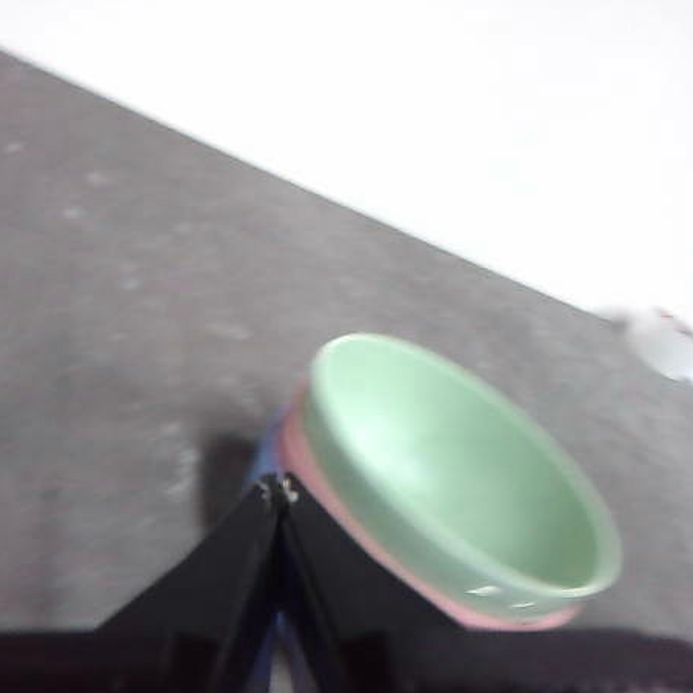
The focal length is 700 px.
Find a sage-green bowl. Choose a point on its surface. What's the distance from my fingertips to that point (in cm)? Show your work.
Where the fingertips would meet: pixel (277, 496), depth ~ 13.3 cm
Sage-green bowl: pixel (445, 473), depth ~ 36.8 cm
Ahead = object depth - fingertip depth = 36.8 - 13.3 = 23.5 cm
Right of the fingertips ~ 8.8 cm
Down from the fingertips ~ 3.5 cm
Straight-line distance = sqrt(ahead**2 + right**2 + down**2) = sqrt(23.5**2 + 8.8**2 + 3.5**2) = 25.3 cm
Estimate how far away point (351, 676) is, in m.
0.068
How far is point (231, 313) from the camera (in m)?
0.536
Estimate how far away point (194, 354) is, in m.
0.466
